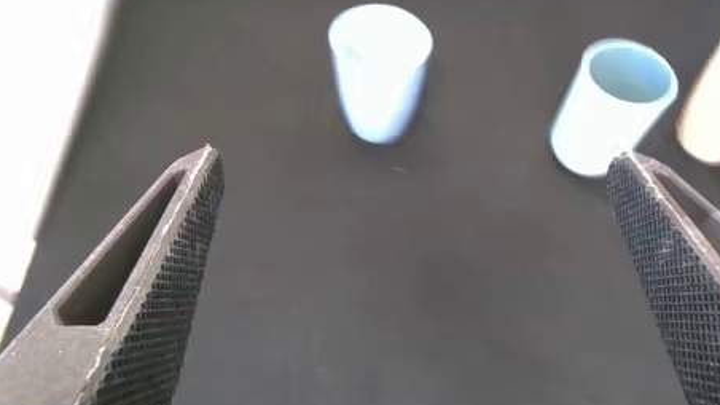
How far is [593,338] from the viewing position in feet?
1.247

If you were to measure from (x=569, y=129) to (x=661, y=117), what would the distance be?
138mm

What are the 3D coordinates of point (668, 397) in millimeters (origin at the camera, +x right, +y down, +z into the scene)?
(216, 137, 357)

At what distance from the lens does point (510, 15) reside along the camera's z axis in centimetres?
58.8

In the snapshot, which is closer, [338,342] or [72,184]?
[338,342]

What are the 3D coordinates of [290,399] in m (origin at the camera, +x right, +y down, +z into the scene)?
(-0.049, 0.138, 0.365)

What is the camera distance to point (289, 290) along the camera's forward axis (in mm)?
408

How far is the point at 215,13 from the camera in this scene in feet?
1.959

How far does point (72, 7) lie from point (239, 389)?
42.8cm

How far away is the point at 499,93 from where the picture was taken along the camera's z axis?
51.8 cm

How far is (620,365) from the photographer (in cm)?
36.9

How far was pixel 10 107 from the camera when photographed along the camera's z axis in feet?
1.445

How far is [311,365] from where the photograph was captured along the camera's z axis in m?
0.377

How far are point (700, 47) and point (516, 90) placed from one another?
0.738ft

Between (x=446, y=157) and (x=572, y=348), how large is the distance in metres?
0.194

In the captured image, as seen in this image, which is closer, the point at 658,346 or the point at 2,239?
the point at 658,346

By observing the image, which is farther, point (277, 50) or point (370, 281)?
point (277, 50)

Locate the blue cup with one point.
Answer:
(378, 70)
